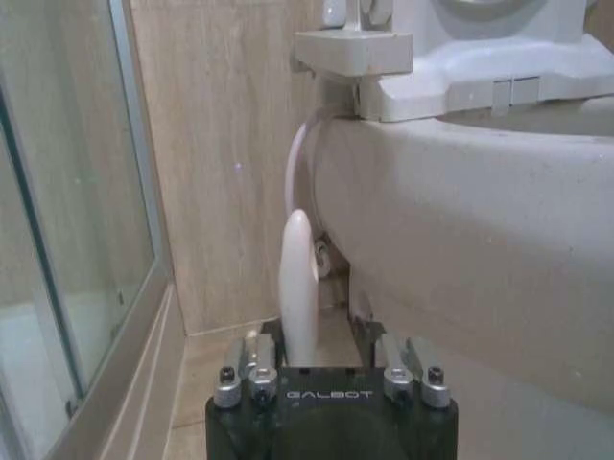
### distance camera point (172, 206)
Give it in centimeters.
72.1

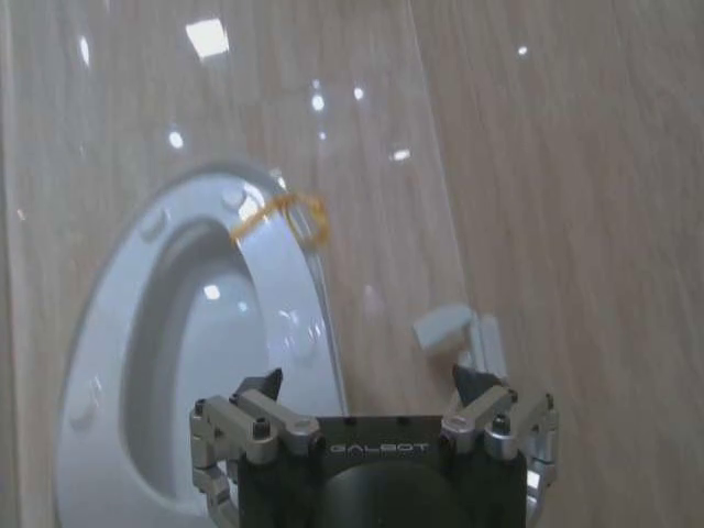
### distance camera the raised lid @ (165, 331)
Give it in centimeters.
54.1

